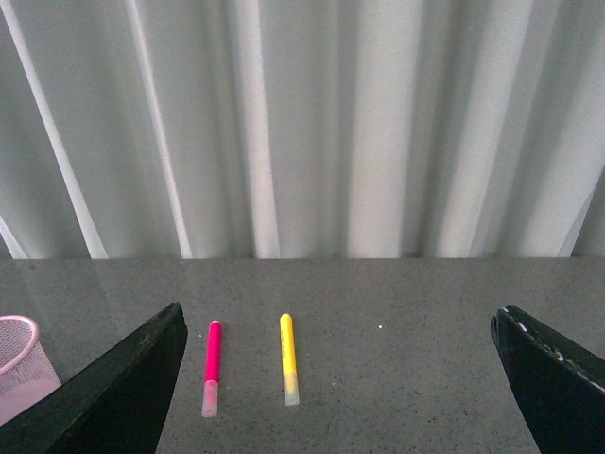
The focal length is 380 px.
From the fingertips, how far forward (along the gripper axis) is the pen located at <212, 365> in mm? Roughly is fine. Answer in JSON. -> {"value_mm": 222}
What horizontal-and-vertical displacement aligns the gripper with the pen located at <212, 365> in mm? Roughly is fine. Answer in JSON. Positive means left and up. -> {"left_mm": 114, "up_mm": -281}
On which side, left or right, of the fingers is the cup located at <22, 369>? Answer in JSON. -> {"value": "left"}
